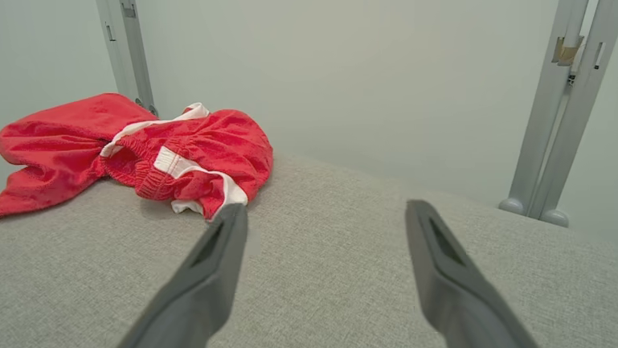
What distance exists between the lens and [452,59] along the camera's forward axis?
2.122ft

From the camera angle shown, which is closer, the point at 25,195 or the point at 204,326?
the point at 204,326

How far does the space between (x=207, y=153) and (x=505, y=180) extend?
1.699 ft

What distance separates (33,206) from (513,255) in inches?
17.61

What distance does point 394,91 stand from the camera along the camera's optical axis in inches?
28.49

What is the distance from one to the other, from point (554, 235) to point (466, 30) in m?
0.380

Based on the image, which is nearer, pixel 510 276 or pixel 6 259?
pixel 510 276

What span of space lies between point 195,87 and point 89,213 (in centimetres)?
69.6

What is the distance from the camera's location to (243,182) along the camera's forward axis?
15.08 inches

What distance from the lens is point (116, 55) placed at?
1.014 metres

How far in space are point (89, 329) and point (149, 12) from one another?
95.7 cm

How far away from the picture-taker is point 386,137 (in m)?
0.768

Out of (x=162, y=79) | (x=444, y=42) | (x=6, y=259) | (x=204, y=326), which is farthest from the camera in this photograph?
(x=162, y=79)

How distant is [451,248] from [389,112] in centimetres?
68.0

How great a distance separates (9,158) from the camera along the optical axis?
0.409 meters

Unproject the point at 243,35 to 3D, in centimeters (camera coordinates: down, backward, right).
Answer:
(-30.3, -87.7, -14.4)

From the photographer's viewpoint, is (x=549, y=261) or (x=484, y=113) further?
(x=484, y=113)

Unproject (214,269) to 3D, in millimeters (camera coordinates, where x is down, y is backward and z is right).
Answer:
(21, -85, -20)

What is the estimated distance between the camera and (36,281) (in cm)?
30.4

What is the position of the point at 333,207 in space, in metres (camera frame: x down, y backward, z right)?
(0.033, -0.391, 0.024)

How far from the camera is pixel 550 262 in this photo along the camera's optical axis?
0.318 m

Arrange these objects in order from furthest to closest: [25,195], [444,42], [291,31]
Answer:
[291,31] > [444,42] > [25,195]

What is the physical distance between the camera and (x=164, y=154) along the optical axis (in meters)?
0.368
